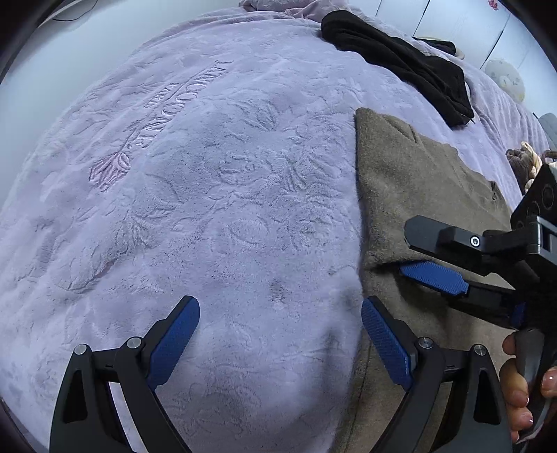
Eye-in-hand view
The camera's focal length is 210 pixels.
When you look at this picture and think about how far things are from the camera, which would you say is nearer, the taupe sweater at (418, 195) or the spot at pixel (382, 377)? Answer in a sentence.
The nearer one is the spot at pixel (382, 377).

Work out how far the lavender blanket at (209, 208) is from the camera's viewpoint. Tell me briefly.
Depth: 5.8 inches.

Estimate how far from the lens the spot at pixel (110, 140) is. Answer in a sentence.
I'd say 6.1 inches.

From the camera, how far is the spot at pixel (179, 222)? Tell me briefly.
Somewhere near 5.5 inches.

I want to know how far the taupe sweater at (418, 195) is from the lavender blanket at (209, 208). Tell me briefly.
~7.0 inches

